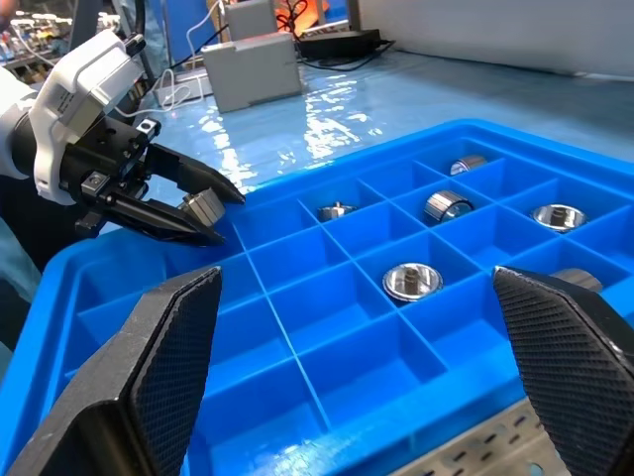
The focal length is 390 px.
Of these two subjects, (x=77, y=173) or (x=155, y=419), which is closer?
(x=155, y=419)

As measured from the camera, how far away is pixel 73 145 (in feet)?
0.775

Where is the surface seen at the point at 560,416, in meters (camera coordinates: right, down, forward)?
(0.049, 0.035, 0.076)

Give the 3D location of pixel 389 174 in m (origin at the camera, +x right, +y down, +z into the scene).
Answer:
(0.066, -0.056, 0.331)

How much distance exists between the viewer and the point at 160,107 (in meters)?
0.876

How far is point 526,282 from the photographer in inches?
3.55

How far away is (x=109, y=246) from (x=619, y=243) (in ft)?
1.092

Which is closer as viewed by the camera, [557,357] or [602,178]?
[557,357]

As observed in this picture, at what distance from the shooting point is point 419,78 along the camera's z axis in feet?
2.359

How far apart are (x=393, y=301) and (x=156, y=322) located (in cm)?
16.8

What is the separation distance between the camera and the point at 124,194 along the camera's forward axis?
0.816 ft

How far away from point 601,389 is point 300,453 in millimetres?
91

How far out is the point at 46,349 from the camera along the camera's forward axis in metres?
0.197

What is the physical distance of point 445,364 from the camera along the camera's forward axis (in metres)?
0.169

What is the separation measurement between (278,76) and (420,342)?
664mm

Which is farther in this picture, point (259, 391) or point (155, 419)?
point (259, 391)

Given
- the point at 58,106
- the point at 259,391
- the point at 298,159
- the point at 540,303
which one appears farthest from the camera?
the point at 298,159

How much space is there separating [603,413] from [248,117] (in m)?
0.703

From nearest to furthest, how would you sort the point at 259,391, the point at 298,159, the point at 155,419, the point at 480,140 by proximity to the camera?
the point at 155,419 → the point at 259,391 → the point at 480,140 → the point at 298,159

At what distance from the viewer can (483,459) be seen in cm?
15.5

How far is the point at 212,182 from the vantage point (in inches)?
11.17

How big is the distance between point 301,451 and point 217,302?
0.209 ft

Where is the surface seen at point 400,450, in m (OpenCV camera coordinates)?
(0.030, 0.071, 0.129)
